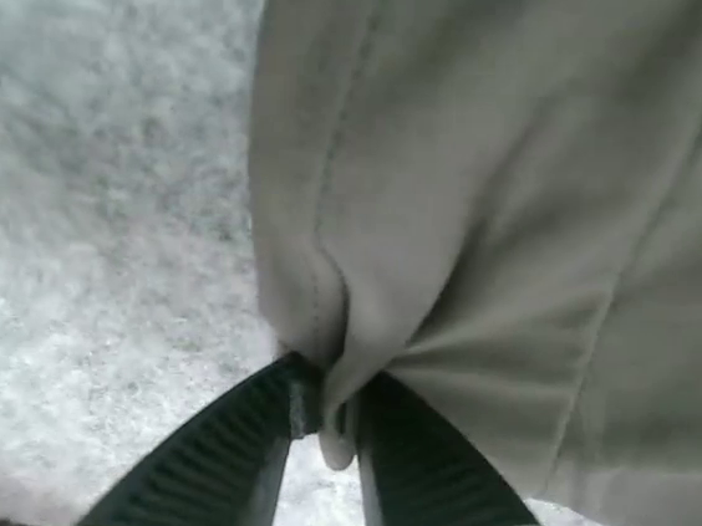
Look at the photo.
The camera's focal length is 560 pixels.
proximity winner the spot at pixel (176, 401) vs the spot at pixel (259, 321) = The spot at pixel (259, 321).
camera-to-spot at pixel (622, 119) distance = 7.6 cm.
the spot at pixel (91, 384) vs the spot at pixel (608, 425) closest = The spot at pixel (608, 425).
